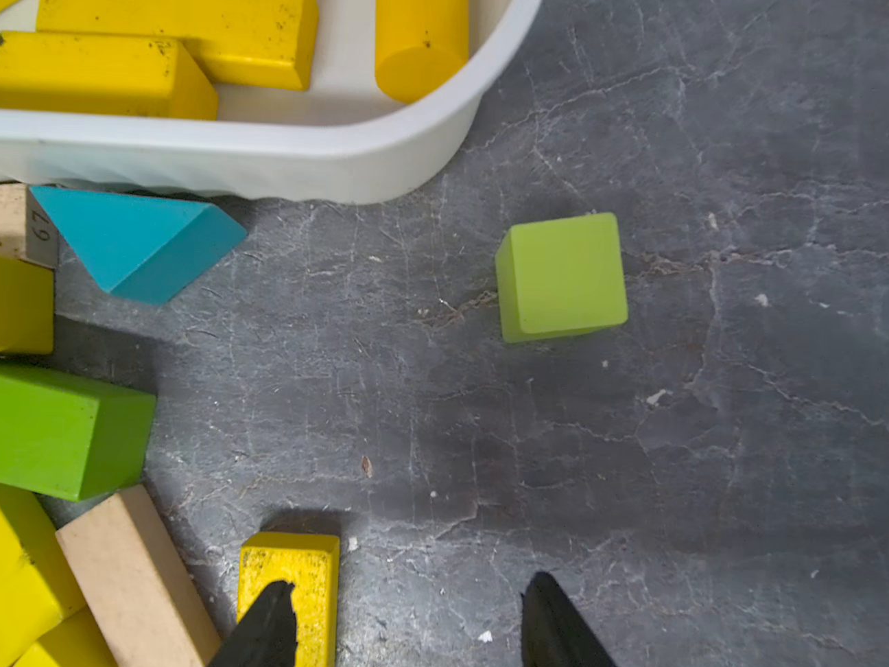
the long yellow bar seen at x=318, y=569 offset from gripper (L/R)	left 3 cm
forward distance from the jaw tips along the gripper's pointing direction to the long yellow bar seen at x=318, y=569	4 cm
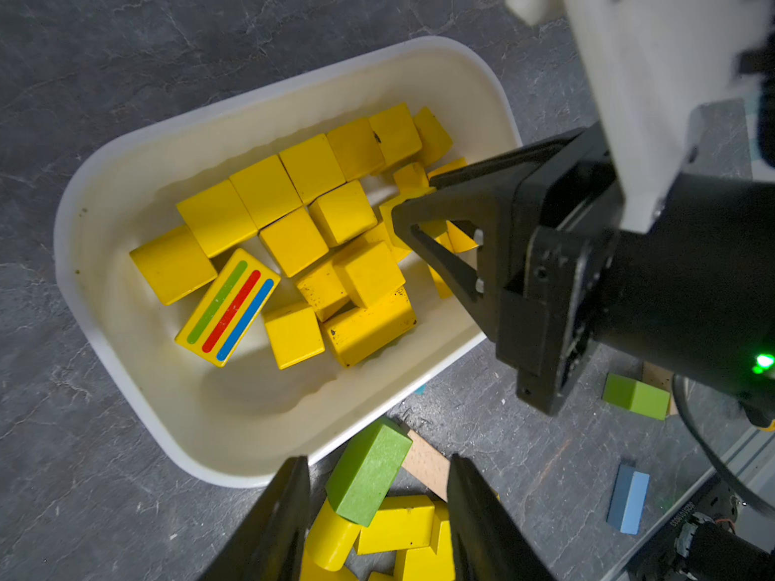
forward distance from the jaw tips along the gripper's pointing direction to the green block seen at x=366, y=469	8 cm
